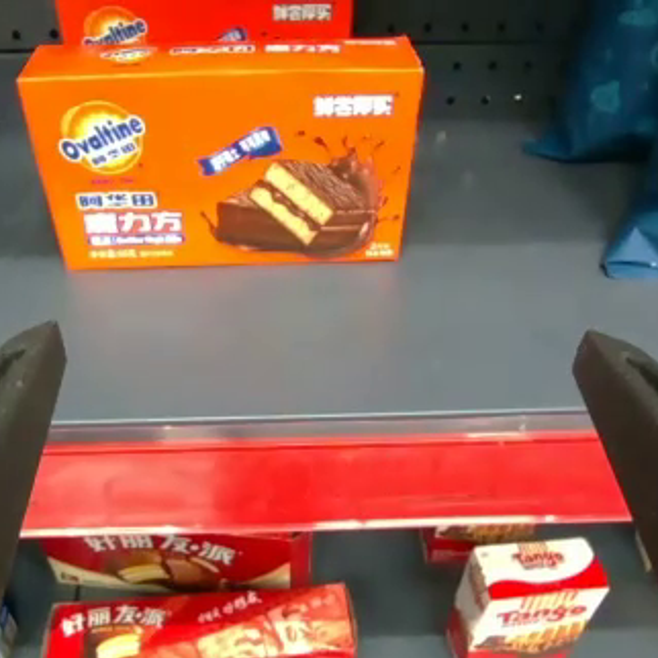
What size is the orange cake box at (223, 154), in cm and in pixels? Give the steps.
True size ~ 17.0 cm
Endpoints: (37, 159), (413, 149)
Size in the image = sqrt((413 - 37)**2 + (159 - 149)**2) = 376 px
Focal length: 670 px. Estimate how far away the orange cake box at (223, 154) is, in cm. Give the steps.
Depth = focal length * true size / size in the image = 670 * 17.0 / 376 = 30.3 cm
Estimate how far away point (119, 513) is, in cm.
27.2
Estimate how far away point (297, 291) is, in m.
0.32
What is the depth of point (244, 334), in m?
0.30
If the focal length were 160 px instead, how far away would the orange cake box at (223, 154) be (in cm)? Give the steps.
Depth = focal length * true size / size in the image = 160 * 17.0 / 376 = 7.2 cm
